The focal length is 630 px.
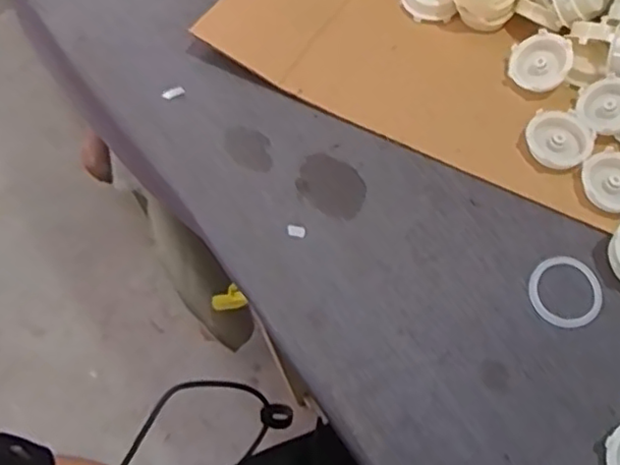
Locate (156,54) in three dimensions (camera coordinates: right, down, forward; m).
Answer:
(-0.137, -0.165, 0.609)

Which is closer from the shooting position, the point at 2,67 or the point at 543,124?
the point at 543,124

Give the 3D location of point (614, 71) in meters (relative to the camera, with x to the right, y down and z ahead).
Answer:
(0.280, -0.149, 0.536)

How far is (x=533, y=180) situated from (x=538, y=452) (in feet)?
0.732

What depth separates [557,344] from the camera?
1.460ft

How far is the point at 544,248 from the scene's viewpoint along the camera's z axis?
0.484 m

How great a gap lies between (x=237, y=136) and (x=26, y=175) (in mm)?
1044

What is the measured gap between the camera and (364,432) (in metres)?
0.426

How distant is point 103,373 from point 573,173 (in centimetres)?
100.3

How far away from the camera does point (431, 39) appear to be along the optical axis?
1.985 ft

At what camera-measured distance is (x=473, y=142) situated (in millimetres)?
535

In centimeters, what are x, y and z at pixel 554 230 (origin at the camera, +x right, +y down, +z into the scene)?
(20.1, -0.1, 49.0)

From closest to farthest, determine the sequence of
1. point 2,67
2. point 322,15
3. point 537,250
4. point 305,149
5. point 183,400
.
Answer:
point 537,250 < point 305,149 < point 322,15 < point 183,400 < point 2,67

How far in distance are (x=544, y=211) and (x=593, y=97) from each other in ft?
0.443

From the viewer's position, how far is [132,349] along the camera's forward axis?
4.158 feet

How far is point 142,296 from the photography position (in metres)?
1.307

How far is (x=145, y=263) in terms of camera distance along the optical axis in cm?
133.3

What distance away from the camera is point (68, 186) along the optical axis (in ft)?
4.636

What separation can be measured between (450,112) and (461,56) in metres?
0.073

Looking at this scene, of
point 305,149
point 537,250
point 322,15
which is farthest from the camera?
point 322,15

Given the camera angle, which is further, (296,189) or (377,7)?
(377,7)

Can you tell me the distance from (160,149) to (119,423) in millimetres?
784

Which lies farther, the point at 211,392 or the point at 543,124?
the point at 211,392
